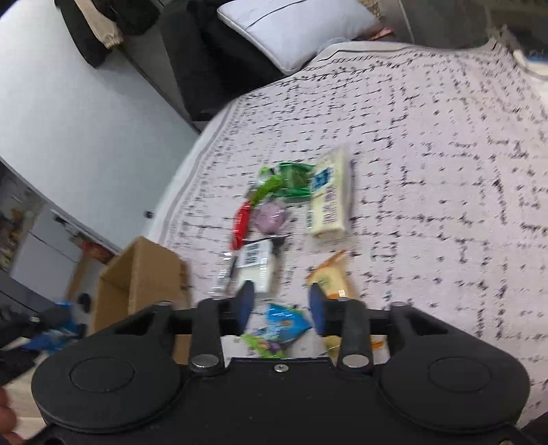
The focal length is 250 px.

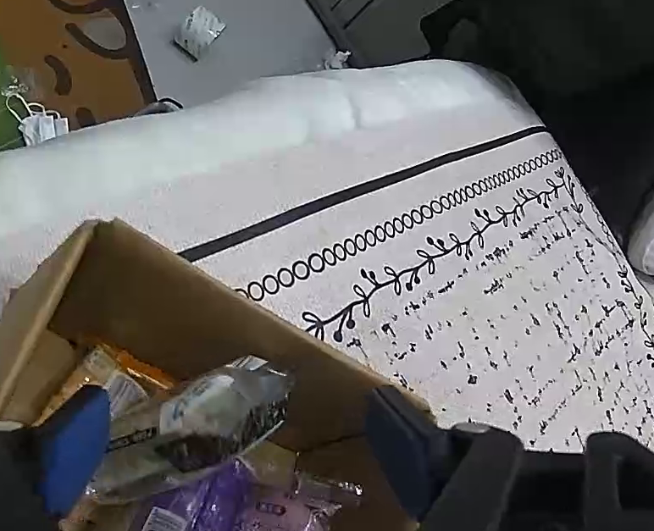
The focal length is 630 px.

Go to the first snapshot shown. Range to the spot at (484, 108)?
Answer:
About 9 inches.
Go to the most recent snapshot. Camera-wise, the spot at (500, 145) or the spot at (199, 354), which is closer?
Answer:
Going with the spot at (199, 354).
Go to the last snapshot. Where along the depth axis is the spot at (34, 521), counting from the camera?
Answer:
It's roughly 3 inches from the lens.
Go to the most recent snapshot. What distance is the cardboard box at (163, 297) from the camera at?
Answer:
Estimated at 8 inches.
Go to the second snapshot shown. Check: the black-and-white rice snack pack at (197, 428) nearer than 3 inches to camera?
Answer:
No.
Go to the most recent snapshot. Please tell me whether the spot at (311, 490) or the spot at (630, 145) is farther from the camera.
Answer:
It's the spot at (630, 145).
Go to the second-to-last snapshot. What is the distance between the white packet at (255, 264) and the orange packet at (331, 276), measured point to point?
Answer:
The distance is about 3 inches.
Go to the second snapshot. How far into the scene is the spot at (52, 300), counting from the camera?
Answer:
Its depth is about 7 inches.
